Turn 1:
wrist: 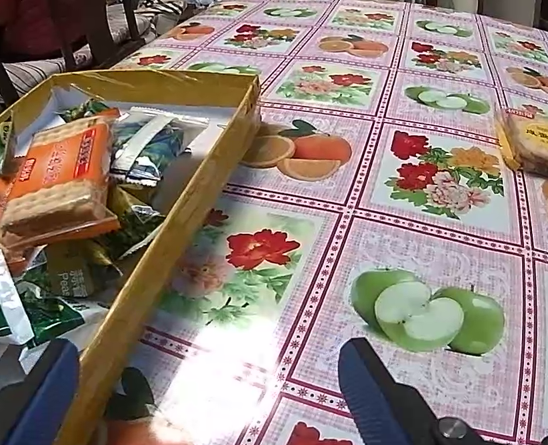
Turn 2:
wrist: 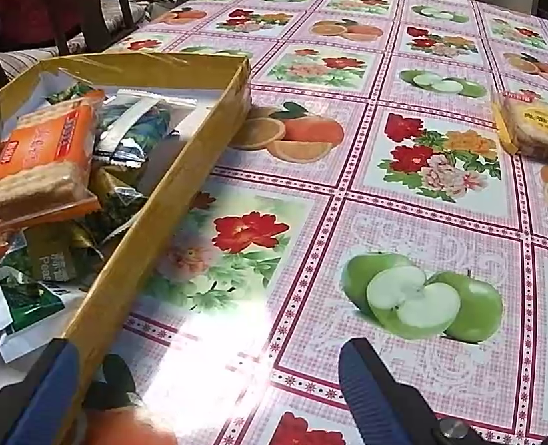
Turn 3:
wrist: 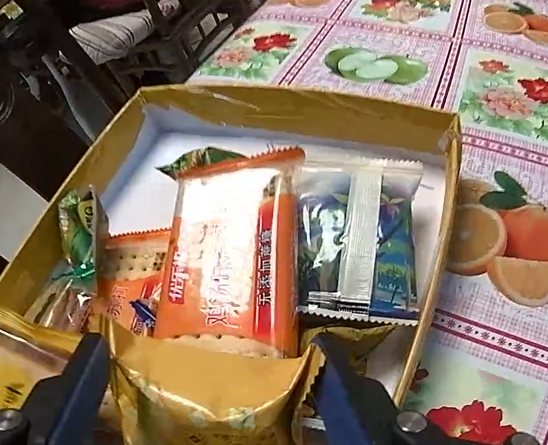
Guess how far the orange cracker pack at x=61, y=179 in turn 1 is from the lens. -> 18.9cm
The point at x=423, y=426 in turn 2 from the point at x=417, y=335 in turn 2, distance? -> 10.2cm
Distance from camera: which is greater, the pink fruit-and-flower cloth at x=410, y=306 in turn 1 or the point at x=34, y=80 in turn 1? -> The point at x=34, y=80 in turn 1
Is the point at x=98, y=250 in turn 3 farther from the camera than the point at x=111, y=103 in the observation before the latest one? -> No
